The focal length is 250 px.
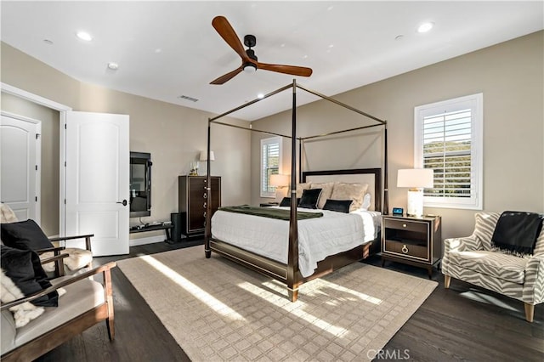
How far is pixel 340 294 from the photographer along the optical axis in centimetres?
284

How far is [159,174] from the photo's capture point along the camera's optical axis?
550cm

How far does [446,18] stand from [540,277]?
9.04 ft

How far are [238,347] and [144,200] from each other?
13.6 feet

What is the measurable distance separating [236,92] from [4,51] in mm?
3242

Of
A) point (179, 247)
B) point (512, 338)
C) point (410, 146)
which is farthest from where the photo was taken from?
point (179, 247)

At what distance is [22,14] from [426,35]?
15.0ft

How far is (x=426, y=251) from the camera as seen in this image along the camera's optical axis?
3.38m

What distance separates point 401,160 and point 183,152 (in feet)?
15.1

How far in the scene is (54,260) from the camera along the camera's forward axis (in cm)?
226

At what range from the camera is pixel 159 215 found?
548 cm

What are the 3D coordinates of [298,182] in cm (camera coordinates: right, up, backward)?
(62, -3, -580)

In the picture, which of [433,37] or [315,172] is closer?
[433,37]

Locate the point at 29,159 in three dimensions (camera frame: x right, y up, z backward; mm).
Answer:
(-4236, 378, -4371)

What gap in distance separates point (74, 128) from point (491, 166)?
21.0 ft

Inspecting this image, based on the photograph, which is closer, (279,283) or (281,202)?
(279,283)

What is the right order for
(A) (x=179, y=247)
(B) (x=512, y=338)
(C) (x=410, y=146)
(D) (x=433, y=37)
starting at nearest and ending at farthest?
1. (B) (x=512, y=338)
2. (D) (x=433, y=37)
3. (C) (x=410, y=146)
4. (A) (x=179, y=247)

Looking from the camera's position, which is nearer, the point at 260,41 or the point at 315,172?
the point at 260,41

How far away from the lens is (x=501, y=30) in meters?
2.99

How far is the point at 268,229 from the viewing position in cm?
305

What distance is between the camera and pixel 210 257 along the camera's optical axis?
4172 mm

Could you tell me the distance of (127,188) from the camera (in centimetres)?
457

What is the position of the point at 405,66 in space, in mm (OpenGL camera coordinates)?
(2079, 1787, -3914)
